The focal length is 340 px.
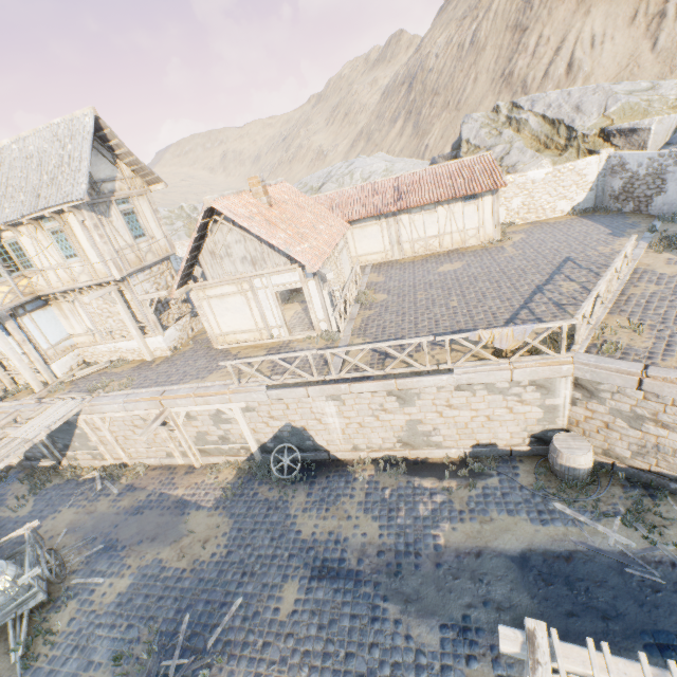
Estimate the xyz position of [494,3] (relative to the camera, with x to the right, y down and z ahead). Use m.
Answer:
(23.10, -49.58, 50.12)

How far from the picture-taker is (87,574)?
34.7 feet

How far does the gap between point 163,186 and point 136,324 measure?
6.68 m

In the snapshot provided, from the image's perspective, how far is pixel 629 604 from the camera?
7004 mm

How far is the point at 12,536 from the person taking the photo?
33.2ft

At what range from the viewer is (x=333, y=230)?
16188 millimetres

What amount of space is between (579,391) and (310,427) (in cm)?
816

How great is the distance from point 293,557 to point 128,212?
49.6 ft

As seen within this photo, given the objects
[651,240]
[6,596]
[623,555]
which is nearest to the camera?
[623,555]

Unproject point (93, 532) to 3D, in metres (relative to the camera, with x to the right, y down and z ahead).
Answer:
(-8.66, 6.87, 11.98)

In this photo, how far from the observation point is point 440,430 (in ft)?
35.7

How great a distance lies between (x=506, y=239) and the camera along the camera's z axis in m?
19.2

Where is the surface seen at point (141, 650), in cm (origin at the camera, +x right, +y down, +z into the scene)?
(-488, 771, 838)

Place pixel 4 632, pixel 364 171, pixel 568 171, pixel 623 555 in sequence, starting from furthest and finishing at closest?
pixel 364 171
pixel 568 171
pixel 4 632
pixel 623 555

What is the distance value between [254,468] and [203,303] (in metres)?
7.07

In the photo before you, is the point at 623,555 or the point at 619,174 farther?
the point at 619,174

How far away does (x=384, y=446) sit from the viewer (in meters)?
11.7

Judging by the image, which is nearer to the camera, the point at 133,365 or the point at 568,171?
the point at 133,365

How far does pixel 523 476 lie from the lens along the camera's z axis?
1004cm

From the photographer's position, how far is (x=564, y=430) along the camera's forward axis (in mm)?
10047

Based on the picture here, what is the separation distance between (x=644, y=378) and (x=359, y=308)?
10182 millimetres

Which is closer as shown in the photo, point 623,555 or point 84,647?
point 623,555

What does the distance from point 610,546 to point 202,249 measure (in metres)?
15.2
